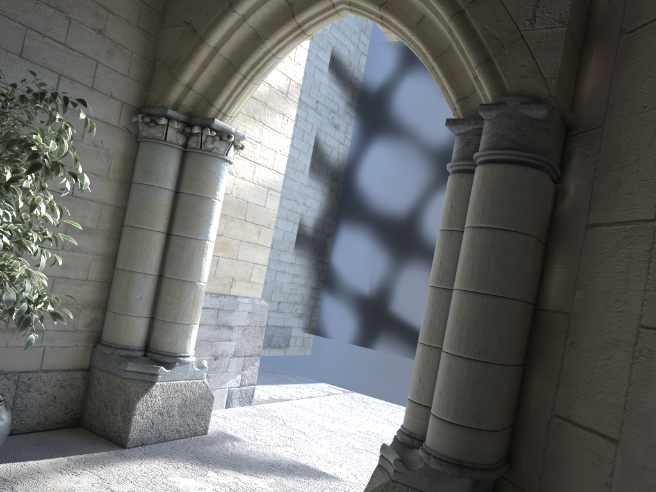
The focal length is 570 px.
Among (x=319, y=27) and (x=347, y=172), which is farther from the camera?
(x=347, y=172)

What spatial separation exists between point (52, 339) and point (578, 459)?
2.41 m

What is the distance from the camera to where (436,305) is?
224 cm

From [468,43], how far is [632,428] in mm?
1453

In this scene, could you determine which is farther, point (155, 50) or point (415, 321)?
point (415, 321)

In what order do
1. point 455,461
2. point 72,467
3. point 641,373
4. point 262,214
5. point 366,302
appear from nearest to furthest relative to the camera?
point 641,373, point 455,461, point 72,467, point 262,214, point 366,302

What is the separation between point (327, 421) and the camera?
13.6 feet

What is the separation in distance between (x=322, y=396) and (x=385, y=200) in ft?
6.06

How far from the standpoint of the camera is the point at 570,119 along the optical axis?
2.11 metres

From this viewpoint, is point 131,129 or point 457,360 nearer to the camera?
point 457,360

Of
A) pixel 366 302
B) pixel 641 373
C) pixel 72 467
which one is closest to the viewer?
pixel 641 373

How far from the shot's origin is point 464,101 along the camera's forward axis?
90.5 inches

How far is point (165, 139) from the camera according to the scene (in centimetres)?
299

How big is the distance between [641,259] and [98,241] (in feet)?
8.16

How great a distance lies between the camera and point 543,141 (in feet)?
6.53

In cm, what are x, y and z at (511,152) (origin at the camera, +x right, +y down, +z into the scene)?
(64, -42, 197)

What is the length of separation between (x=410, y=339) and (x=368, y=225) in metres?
0.94

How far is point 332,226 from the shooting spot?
459cm

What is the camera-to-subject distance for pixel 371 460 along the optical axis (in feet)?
11.1

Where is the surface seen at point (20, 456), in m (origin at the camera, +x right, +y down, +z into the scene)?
(-1.34, 0.80, 2.48)

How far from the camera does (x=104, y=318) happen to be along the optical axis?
10.1 feet

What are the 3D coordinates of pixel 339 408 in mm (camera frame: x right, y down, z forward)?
(98, 1121, 4679)

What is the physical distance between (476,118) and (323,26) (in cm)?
108
